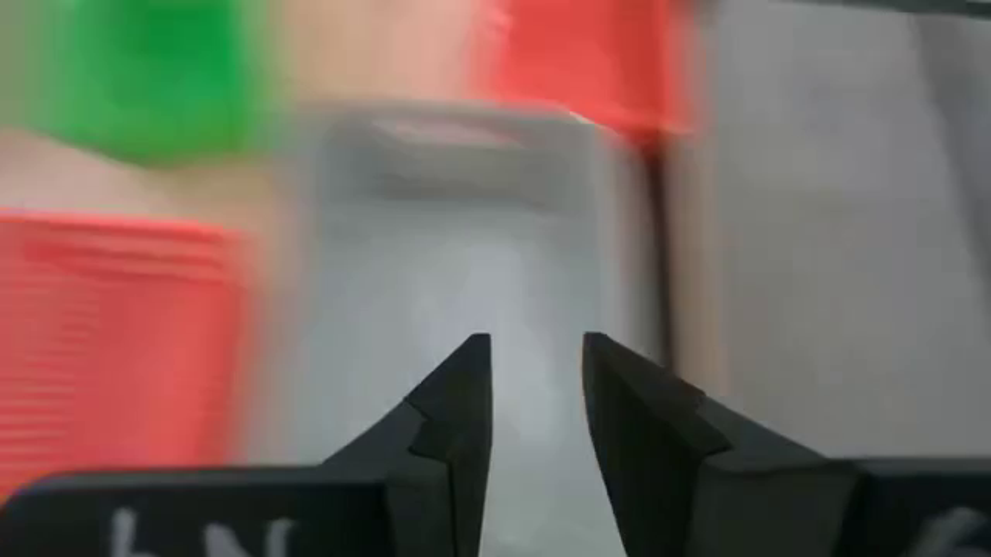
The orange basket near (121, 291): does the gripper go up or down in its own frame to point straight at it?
down
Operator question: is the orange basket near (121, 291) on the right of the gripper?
Nope.
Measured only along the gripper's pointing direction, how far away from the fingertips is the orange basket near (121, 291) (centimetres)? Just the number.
16.2
